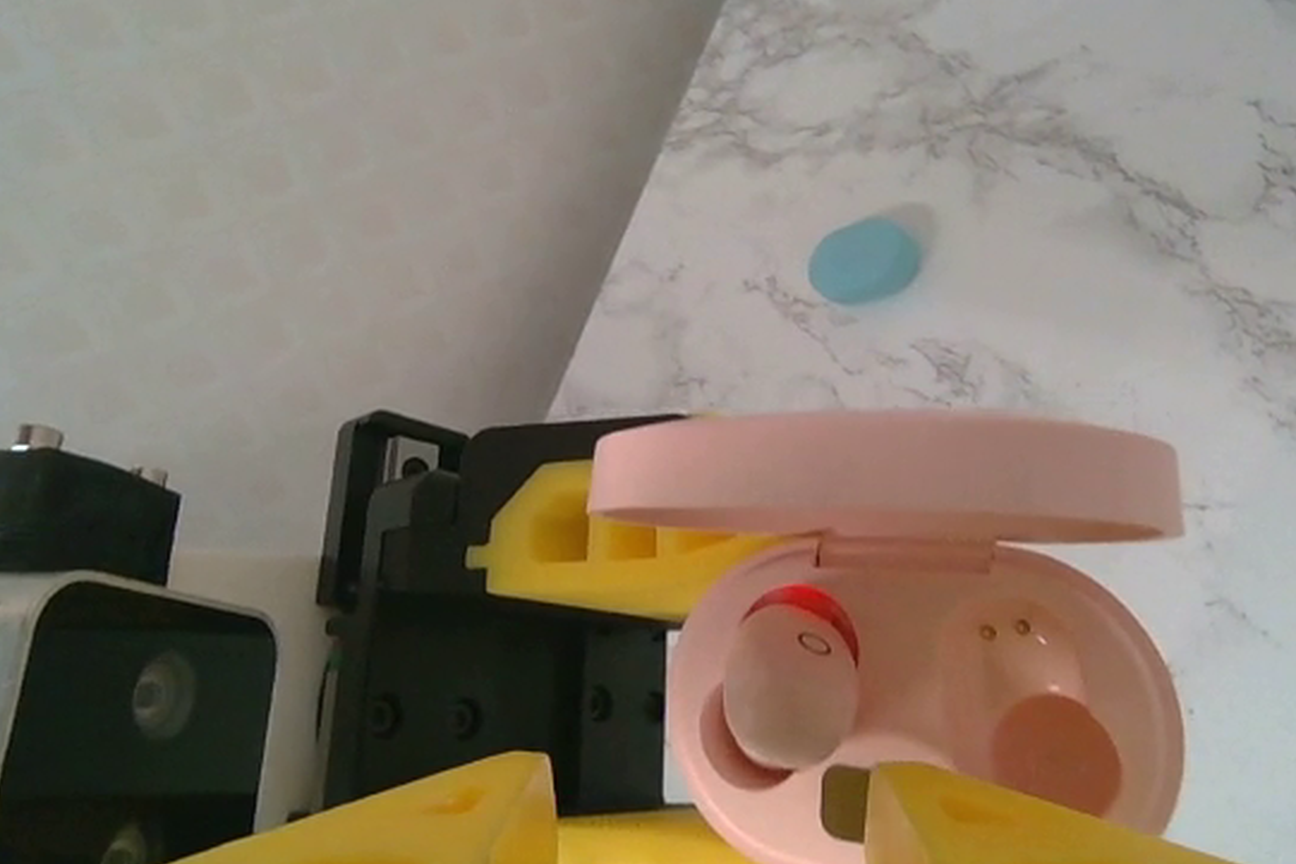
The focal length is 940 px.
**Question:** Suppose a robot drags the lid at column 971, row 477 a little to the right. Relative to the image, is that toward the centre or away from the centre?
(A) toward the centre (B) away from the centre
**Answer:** B

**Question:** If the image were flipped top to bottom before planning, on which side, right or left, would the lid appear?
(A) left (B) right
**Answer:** B

